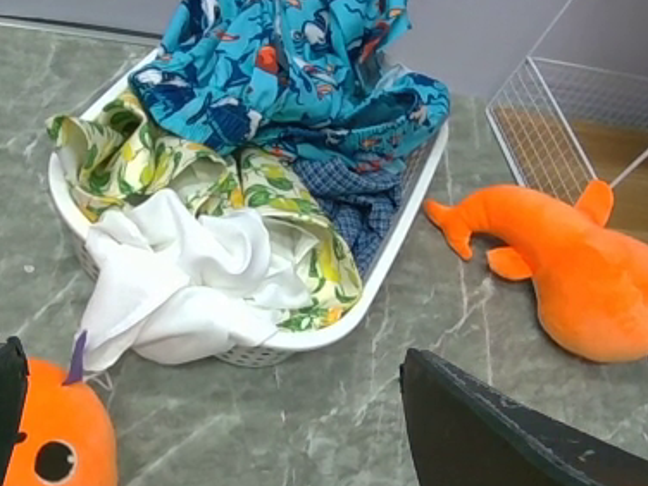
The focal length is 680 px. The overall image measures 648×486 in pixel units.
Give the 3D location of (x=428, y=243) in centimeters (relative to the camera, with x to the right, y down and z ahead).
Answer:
(9.7, 0.2, 65.6)

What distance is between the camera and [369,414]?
1.695ft

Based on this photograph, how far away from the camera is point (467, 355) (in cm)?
59.0

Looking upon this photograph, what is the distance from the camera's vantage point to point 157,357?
0.426 m

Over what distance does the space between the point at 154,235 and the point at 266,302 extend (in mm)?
83

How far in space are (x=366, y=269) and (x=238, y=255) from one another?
0.395 feet

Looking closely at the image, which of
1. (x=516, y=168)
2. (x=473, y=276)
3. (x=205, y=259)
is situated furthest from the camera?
(x=516, y=168)

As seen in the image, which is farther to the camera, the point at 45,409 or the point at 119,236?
the point at 119,236

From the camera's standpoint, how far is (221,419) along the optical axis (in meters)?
0.465

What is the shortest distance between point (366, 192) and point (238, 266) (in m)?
0.163

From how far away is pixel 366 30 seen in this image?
1.987ft

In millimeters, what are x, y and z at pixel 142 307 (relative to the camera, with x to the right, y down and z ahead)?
(-109, 39, 393)

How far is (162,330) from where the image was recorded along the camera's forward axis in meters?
0.400

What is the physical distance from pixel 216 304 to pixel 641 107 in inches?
27.75

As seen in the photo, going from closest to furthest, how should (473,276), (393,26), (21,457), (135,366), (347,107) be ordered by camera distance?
(21,457) < (135,366) < (347,107) < (393,26) < (473,276)

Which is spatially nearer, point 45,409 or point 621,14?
point 45,409

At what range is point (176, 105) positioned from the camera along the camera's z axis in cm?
47.7

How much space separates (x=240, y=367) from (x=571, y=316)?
293 mm

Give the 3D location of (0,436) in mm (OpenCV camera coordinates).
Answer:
(-64, 39, 126)

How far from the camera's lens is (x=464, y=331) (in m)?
0.606

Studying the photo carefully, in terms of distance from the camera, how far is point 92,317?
0.396 metres

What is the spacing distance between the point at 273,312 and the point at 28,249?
7.86 inches

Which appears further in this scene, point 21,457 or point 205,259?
point 205,259
